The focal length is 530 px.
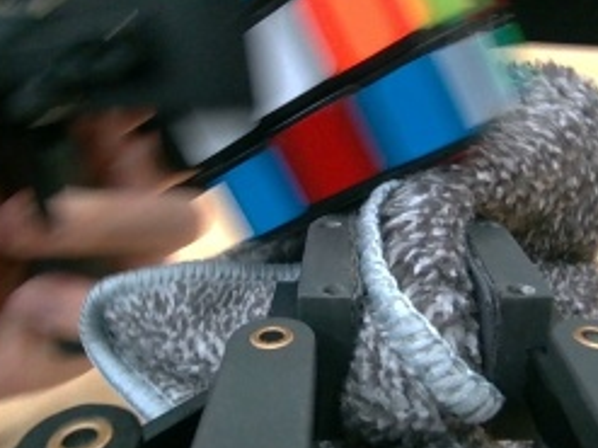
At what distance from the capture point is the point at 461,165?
0.095 m

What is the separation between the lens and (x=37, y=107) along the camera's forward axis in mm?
106

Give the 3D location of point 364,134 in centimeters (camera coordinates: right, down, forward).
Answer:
(1.2, -1.7, 9.6)

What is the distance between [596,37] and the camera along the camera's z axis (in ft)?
4.014

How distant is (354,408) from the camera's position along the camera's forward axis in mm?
73

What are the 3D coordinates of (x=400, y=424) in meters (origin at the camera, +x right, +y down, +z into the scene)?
(0.014, 0.028, 0.071)

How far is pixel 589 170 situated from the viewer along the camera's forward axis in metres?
0.118

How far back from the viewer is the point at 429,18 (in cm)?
8.6

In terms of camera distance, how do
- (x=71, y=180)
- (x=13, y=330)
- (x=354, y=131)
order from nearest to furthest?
(x=354, y=131), (x=71, y=180), (x=13, y=330)

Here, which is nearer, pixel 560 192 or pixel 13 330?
pixel 560 192

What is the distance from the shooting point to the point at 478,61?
95mm

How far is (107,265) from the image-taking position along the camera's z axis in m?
0.180

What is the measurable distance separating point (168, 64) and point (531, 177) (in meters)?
0.073

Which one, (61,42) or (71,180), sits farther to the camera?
(71,180)

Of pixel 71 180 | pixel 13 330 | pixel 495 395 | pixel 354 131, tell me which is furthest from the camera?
pixel 13 330

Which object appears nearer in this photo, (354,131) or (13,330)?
(354,131)

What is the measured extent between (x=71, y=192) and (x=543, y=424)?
14.5cm

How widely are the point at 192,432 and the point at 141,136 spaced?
0.449ft

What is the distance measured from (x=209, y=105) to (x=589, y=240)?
0.097 meters

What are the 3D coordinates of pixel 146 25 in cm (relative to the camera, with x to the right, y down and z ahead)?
(-2.6, -3.4, 9.3)

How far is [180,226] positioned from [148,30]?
0.309ft

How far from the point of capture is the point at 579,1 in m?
1.198
